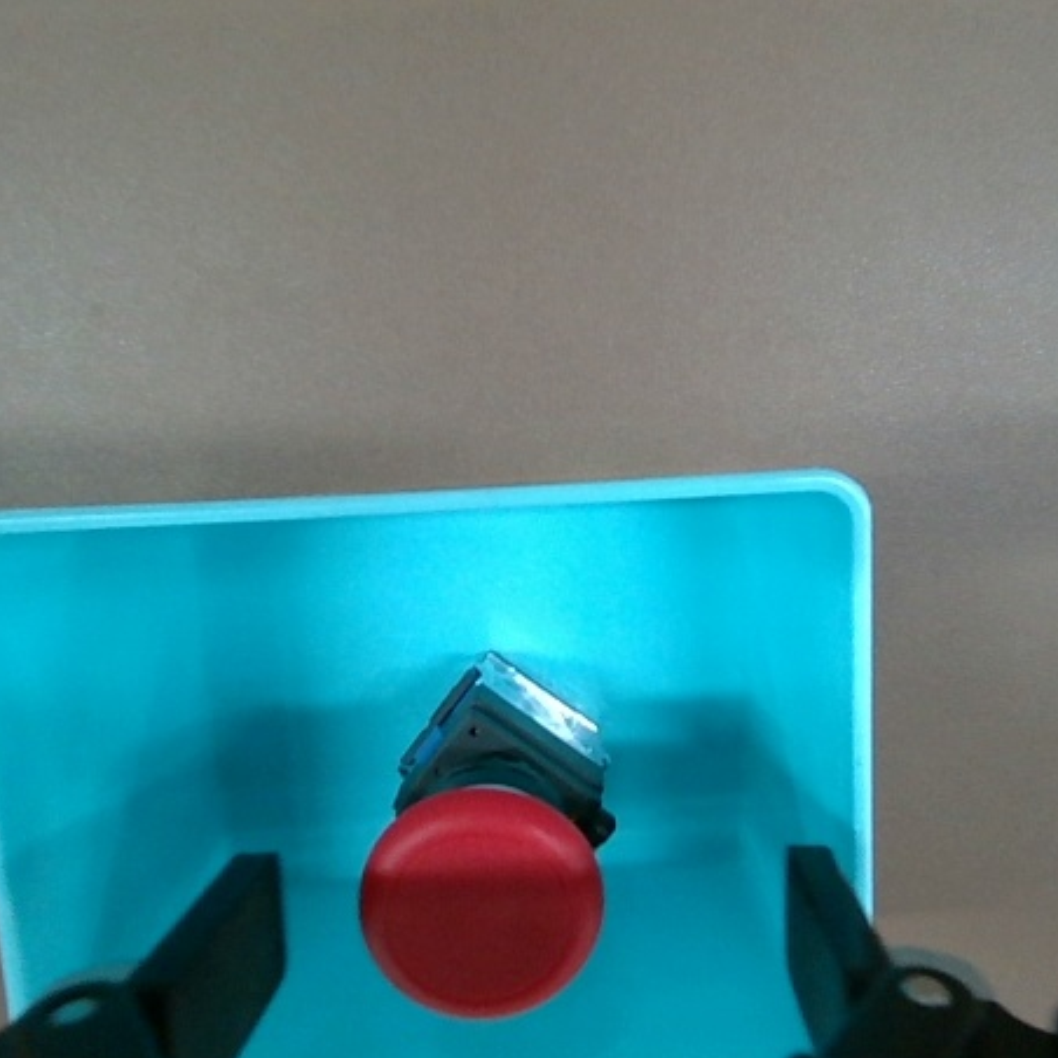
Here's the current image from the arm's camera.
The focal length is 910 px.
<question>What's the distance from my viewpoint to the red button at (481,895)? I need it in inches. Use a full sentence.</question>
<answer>Along the camera's viewing axis, the red button at (481,895) is 5.5in out.</answer>
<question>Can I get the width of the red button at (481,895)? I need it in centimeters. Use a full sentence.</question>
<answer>To fit around the red button at (481,895), the fingers should spread 3.7cm.</answer>
